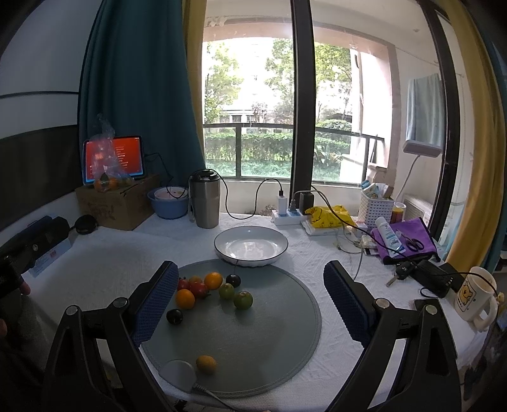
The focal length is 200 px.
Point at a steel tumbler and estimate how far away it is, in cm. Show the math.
Location: (206, 200)
Edges: (205, 169), (205, 228)
Span in the image = 228 - 169 = 59 px
Real span ≈ 17.8 cm
Distance = focal length · real span / span in the image = 200 · 17.8 / 59 = 60.3 cm
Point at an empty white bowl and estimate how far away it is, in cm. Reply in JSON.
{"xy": [251, 246], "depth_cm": 49.4}
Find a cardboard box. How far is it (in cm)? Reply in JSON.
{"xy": [117, 200], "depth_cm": 48.3}
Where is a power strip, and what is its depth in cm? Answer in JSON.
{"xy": [290, 217], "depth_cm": 61.6}
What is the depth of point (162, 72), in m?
0.523
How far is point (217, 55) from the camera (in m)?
1.687
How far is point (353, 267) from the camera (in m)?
0.391
